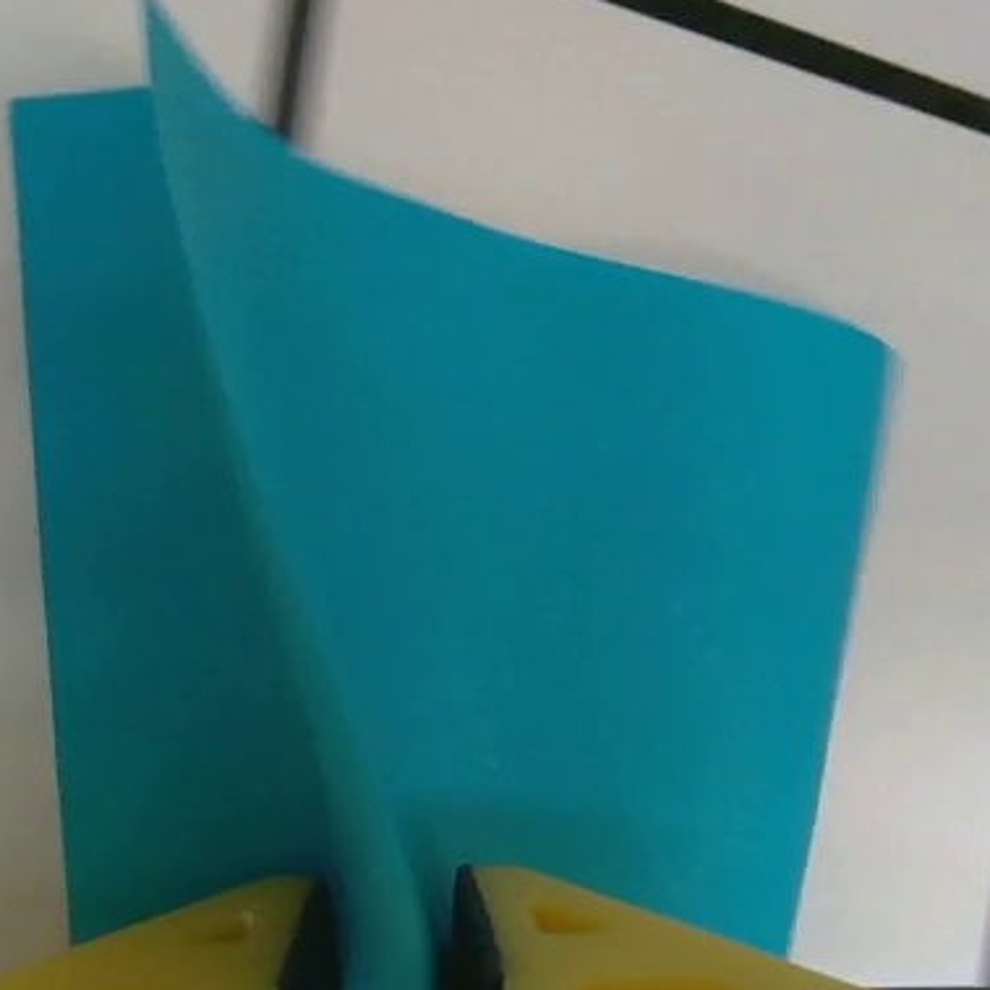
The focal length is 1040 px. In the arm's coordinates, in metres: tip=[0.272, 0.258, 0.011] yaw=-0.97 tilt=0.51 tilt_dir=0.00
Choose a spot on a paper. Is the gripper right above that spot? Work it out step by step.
Paper: pixel (526, 638)
Going straight down, the gripper lands at: (386, 919)
Gap right in the picture ≈ 0.015 m
Gap up in the picture ≈ 0.025 m
Picture right, in the arm's axes = (cos(yaw), sin(yaw)) = (cos(-0.97), sin(-0.97)) = (0.565, -0.825)
Picture up, in the arm's axes = (-sin(yaw), cos(yaw)) = (0.825, 0.565)
Move = gap right × picture right + gap up × picture up = 0.015 × (0.565, -0.825) + 0.025 × (0.825, 0.565) = (0.029, 0.002) m
New position = tip + move = (0.272, 0.258) + (0.029, 0.002) = (0.301, 0.260) m
Distance to move = √(0.029² + 0.002²) = 0.029 m
Lined up (within 0.02 m)? 0.029 ≥ 0.02, so no
